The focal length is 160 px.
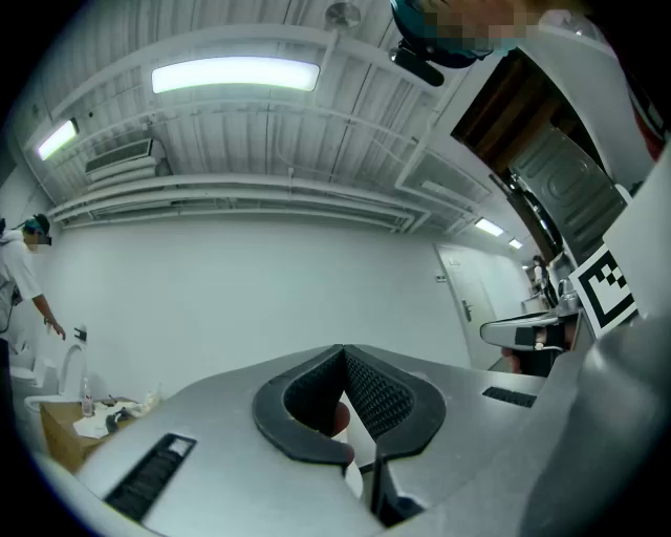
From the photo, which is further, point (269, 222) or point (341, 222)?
point (341, 222)

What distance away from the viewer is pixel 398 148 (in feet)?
4.54

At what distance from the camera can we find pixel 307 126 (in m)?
1.14

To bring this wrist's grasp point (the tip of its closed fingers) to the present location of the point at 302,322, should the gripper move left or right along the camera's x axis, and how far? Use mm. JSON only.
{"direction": "left", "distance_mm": 303}

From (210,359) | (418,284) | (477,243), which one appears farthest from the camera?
(477,243)

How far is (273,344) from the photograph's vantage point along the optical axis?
43.77 inches

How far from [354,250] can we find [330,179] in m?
0.87

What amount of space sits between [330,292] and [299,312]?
1.126 ft

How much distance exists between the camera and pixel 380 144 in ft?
4.28

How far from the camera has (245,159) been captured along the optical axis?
1.30 m

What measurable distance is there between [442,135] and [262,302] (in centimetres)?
232.4

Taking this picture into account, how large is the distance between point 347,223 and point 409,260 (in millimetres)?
932

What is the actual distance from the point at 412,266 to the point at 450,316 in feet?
2.69

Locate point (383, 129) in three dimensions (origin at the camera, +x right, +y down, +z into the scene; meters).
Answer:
(0.399, -1.224, 1.106)

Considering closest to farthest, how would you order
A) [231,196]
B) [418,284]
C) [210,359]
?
[210,359] < [231,196] < [418,284]

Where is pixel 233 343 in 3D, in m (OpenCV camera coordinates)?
(-0.806, 0.583, 1.022)

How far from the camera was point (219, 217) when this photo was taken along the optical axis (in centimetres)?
147.7

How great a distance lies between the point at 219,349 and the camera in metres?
0.97

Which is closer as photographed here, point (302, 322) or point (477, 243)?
point (302, 322)

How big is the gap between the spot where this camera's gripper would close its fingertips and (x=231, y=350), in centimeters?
134.1

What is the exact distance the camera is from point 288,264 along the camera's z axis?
1.47m

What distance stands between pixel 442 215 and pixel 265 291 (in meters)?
2.60

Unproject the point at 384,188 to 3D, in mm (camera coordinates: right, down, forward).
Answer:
(578, -998, 1814)

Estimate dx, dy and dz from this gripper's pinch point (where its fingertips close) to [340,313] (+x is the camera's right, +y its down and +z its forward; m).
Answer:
(0.013, 0.353, 1.280)

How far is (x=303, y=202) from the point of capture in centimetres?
165.1

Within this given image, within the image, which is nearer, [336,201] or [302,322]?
[302,322]

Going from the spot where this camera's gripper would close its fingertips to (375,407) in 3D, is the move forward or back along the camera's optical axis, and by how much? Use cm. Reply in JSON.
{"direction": "back", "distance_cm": 3.8}
